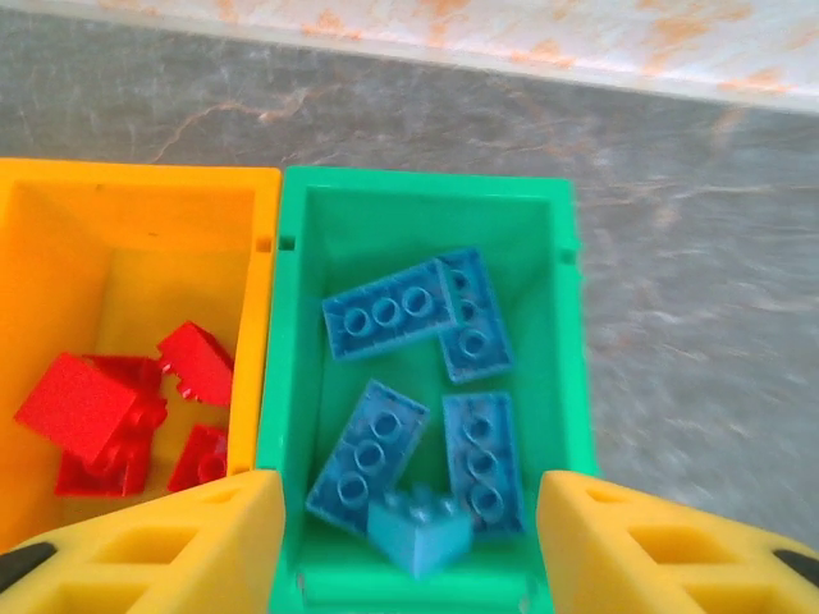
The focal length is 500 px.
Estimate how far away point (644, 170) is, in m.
0.300
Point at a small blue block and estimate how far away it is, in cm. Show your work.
Pixel: (416, 527)
Edge pixels: (387, 493), (454, 560)
Size in the image = √((454 − 387)² + (560 − 493)²) = 95 px
Actual size ≈ 3.8 cm
Depth = focal length × actual size / size in the image = 500 × 3.8 / 95 = 20.0 cm
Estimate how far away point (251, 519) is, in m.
0.077
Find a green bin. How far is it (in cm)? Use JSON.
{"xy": [422, 182], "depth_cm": 20.8}
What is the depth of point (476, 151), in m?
0.302
